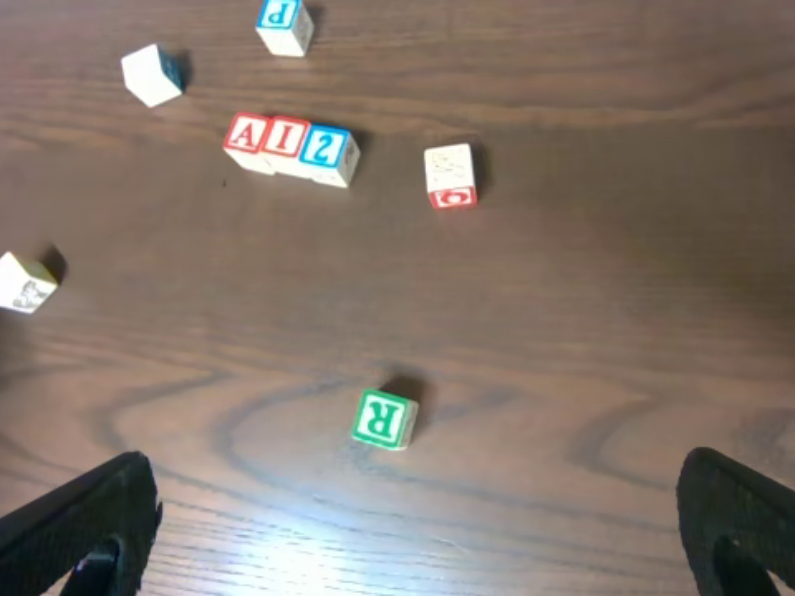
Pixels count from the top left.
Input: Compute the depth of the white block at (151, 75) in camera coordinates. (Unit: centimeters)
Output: 41.2cm
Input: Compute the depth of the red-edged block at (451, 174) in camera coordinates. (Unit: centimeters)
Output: 34.3cm
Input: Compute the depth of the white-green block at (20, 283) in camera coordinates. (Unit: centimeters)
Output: 38.8cm
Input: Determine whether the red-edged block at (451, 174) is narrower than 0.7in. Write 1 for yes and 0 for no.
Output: 0
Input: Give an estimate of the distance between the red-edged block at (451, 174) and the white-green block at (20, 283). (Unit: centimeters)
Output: 32.0cm
